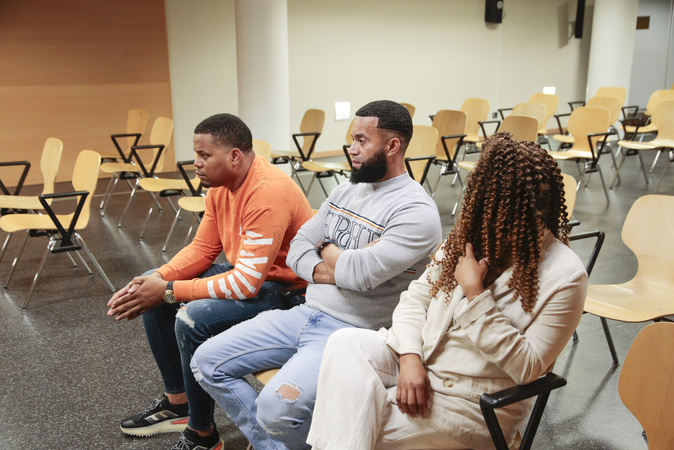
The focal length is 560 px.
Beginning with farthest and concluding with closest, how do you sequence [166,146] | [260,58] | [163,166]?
[163,166] > [260,58] > [166,146]

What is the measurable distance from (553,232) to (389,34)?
808 cm

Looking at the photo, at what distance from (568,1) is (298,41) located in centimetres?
605

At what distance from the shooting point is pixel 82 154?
3797 millimetres

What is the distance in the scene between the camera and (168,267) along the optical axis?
82.3 inches

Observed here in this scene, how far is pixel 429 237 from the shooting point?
5.67 feet

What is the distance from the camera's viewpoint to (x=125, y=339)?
2898mm

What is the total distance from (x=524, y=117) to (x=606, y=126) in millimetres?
1159

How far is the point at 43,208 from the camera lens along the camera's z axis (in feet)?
13.3

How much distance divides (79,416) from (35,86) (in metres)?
5.86

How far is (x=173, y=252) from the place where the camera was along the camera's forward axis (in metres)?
4.32

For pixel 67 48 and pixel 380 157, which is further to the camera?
pixel 67 48

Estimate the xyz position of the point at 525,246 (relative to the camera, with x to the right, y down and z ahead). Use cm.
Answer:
(44, 5, 131)

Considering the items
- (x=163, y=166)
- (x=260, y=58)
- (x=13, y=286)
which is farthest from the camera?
(x=163, y=166)

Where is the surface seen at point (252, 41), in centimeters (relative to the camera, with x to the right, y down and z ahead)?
(-88, -192, 588)

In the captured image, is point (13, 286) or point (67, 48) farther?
point (67, 48)

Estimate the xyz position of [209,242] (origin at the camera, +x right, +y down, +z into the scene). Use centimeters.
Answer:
(-50, 7, 222)

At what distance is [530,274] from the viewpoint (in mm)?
1275

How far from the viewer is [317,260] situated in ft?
6.02

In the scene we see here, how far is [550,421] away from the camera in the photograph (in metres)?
2.13

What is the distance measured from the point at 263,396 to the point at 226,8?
282 inches

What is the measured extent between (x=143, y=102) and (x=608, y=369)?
22.0 ft
